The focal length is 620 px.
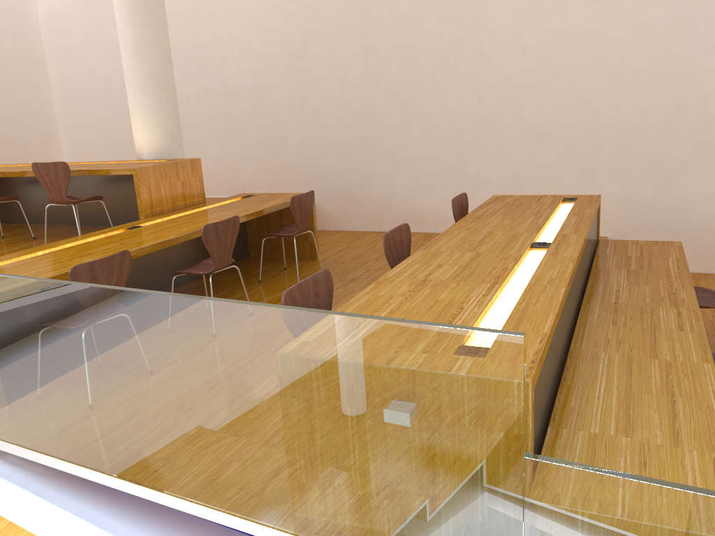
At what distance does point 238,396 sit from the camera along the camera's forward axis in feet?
6.39

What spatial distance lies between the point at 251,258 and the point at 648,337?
155 inches

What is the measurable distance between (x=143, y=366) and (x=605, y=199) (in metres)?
4.79

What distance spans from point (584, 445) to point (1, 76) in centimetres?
802

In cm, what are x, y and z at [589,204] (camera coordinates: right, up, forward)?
(151, 41, 403)

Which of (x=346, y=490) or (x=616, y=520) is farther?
(x=346, y=490)

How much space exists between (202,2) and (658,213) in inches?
206

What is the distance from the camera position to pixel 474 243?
10.4 feet

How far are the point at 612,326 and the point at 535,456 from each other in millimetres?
1437

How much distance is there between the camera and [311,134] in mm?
6745

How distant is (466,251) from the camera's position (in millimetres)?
3000

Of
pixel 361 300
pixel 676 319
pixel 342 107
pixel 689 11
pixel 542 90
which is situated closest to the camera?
pixel 361 300

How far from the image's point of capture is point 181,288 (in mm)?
4958

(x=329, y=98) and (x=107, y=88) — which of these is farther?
(x=107, y=88)

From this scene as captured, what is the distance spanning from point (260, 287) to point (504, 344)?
3535 mm

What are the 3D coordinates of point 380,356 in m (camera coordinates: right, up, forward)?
(0.06, -0.24, 1.65)

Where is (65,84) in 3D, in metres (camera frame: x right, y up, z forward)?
(-3.75, 2.36, 7.97)

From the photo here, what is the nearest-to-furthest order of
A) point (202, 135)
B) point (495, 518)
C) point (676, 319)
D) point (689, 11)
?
point (495, 518), point (676, 319), point (689, 11), point (202, 135)

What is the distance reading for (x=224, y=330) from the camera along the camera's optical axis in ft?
6.25

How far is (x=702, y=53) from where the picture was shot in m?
5.12

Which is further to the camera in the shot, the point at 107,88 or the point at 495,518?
the point at 107,88

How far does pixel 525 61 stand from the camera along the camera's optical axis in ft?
18.6

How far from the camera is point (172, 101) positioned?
5523mm
